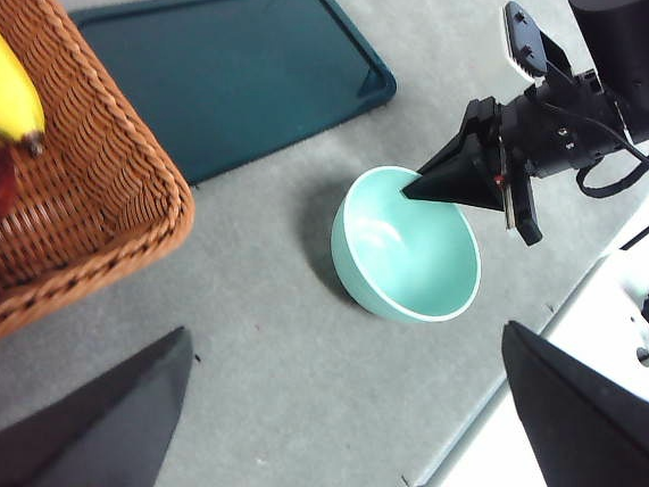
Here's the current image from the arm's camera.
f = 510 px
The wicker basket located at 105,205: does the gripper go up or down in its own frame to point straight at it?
down
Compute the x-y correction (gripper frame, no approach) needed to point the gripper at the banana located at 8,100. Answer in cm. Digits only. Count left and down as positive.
[19.2, -2.9]
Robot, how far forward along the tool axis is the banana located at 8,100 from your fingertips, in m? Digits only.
0.189
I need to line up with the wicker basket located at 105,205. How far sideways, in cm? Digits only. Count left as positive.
15.4
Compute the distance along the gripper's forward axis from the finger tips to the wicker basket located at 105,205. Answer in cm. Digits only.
20.2
